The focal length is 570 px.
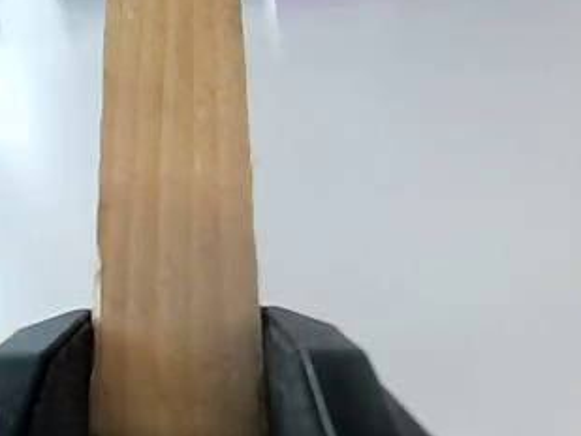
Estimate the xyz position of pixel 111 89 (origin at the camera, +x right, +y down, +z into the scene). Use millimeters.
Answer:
(-34, -25, 110)

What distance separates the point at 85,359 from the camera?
0.275 ft

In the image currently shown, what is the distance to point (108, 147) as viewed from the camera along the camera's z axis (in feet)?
0.34

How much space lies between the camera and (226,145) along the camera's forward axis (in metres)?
0.11

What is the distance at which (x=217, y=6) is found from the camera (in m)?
0.12

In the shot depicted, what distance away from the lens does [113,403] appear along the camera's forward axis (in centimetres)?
8.5

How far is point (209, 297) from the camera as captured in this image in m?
0.09

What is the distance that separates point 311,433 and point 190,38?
84 mm

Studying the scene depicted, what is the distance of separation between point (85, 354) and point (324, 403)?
4.0 cm

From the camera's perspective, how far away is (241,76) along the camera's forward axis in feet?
0.38

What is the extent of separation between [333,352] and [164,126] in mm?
56

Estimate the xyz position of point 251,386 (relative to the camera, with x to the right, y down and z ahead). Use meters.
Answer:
(-0.006, 0.027, 0.089)

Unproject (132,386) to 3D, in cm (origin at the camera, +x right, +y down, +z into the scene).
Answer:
(-2.5, 2.7, 8.6)

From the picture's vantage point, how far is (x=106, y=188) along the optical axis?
0.10 meters

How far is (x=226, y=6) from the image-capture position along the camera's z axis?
123mm
